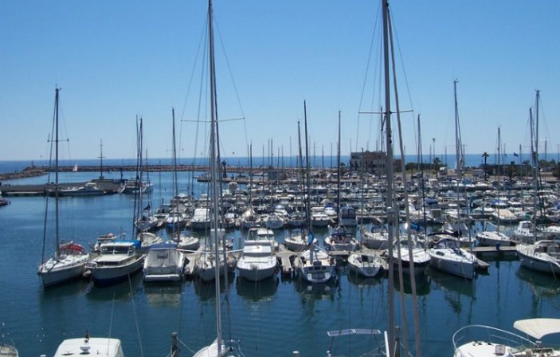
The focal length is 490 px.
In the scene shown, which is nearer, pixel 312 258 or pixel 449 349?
pixel 449 349

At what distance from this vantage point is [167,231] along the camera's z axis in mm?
57094

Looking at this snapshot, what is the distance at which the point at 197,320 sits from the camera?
27.8 meters

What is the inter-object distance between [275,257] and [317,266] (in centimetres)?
444

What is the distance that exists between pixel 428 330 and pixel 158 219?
1649 inches

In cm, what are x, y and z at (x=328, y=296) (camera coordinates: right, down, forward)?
(315, 762, 3222)

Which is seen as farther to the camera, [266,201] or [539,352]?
[266,201]

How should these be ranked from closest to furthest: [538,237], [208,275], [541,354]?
[541,354] → [208,275] → [538,237]

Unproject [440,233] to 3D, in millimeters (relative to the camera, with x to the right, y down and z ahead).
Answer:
(14390, 4884, 44331)

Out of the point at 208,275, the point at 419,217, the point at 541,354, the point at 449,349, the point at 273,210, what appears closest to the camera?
the point at 541,354

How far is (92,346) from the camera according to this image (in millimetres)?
16962

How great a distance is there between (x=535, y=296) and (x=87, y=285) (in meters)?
29.9

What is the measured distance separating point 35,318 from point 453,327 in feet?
76.1

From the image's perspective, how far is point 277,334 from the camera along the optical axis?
25680 mm

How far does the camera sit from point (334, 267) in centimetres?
3447

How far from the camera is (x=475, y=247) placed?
1728 inches

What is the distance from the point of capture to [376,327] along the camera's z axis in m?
26.5

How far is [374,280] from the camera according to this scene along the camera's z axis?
115ft

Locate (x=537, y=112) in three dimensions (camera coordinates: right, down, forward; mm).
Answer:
(25697, -6557, 49286)

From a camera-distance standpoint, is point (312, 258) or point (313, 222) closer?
point (312, 258)

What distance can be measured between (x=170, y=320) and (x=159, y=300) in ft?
13.0

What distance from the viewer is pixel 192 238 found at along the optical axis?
45348 millimetres

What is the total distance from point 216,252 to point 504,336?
55.9 ft
